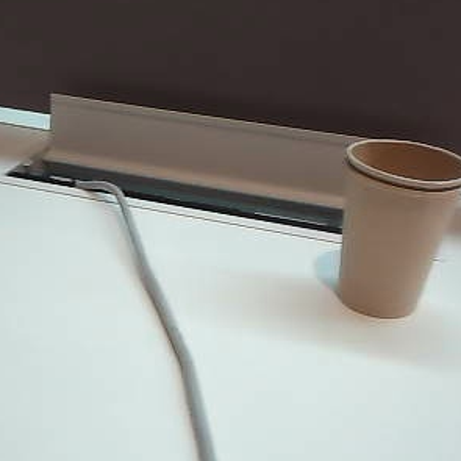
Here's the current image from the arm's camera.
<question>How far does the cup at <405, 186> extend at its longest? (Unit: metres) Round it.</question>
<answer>Approx. 0.11 m.</answer>
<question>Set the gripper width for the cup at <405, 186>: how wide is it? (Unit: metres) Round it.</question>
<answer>Approx. 0.06 m.</answer>
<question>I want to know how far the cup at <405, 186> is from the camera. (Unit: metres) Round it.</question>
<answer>Approx. 0.41 m.</answer>
